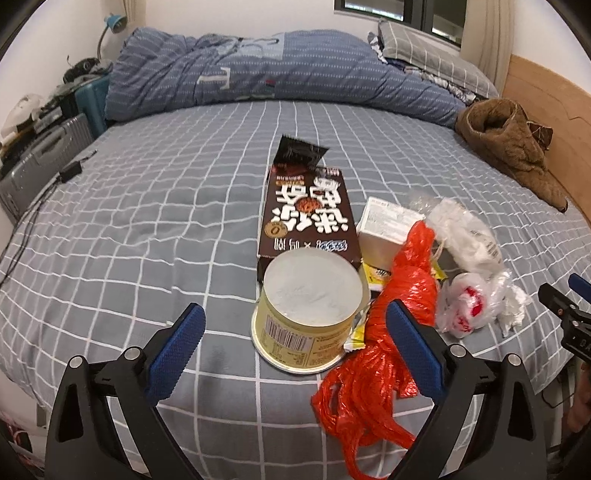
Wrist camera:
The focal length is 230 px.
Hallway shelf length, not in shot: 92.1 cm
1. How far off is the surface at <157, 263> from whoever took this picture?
225 mm.
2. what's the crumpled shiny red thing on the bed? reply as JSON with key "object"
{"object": "plastic bag"}
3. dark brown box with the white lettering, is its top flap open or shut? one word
Open
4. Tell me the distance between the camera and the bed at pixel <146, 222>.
273 mm.
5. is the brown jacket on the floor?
No, it's on the bed.
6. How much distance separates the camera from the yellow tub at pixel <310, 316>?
130 mm.
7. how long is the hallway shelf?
92.1 cm
